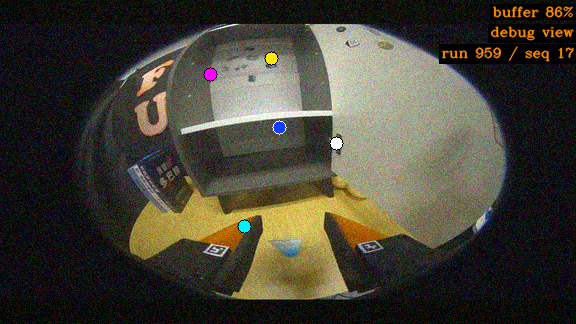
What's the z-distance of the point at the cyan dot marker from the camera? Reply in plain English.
That's 0.118 metres.

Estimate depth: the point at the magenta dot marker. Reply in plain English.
That's 0.411 metres.

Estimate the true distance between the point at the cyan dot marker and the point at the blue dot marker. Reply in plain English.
Close to 0.552 metres.

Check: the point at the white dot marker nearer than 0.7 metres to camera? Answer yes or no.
Yes.

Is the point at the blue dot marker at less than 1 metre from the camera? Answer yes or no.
Yes.

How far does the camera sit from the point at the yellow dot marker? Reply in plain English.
It's about 0.444 metres away.

